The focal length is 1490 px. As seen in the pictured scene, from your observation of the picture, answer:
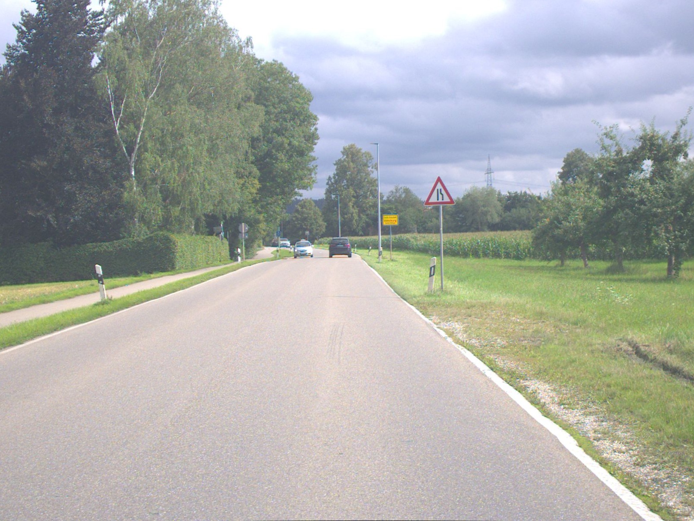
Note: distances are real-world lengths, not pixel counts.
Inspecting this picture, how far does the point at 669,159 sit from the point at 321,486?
54.5 metres

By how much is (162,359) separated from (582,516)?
10.7 meters

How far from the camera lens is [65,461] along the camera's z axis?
10.2m

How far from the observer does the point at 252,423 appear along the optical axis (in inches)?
477

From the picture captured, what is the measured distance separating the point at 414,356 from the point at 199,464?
29.3ft

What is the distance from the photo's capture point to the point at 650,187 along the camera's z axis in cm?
6030

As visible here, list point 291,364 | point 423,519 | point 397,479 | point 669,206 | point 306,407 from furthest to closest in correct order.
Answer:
point 669,206 > point 291,364 > point 306,407 > point 397,479 > point 423,519

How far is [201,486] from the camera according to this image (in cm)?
917

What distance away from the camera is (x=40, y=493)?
29.4ft

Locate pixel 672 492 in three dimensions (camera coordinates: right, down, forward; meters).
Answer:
(2.03, 1.44, 9.25)

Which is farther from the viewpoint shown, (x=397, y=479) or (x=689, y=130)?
(x=689, y=130)

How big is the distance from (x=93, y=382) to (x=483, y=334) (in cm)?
851

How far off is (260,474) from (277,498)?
728 mm

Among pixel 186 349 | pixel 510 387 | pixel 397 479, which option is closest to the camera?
pixel 397 479

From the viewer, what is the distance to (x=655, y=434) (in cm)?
1158

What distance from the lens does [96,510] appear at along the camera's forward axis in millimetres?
8331

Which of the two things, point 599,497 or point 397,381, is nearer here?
point 599,497

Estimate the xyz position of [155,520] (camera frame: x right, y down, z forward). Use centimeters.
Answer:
(-103, 138, 798)

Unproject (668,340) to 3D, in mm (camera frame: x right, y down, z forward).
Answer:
(4376, 1074, 20170)

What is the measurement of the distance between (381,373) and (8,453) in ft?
20.7

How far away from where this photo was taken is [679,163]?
61682 millimetres

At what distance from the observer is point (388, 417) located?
1251 cm

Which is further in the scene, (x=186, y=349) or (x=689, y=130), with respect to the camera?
(x=689, y=130)
